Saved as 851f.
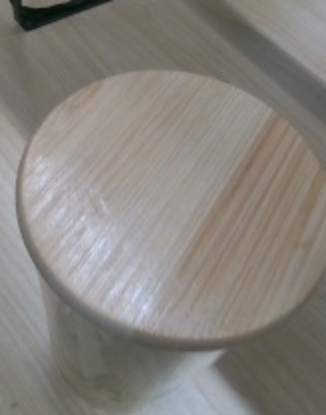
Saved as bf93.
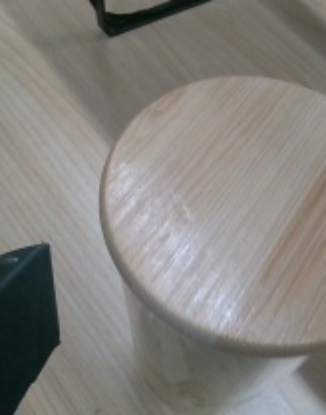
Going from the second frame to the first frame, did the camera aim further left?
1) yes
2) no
2
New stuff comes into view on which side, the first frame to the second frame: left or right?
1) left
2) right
1
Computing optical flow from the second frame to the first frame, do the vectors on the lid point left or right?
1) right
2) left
2
